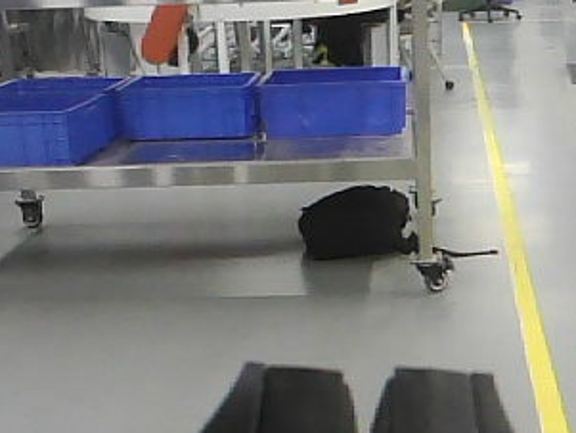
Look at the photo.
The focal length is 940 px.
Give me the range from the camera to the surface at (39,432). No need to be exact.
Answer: From the viewpoint of this photo, the surface at (39,432) is 203cm away.
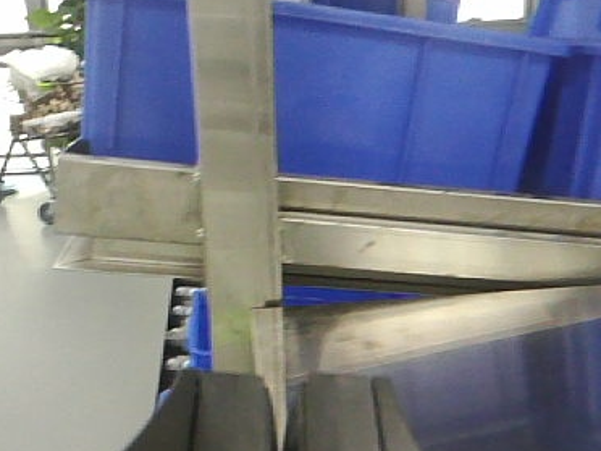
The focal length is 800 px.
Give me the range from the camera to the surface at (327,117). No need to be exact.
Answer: From the viewpoint of this photo, the surface at (327,117) is 75cm away.
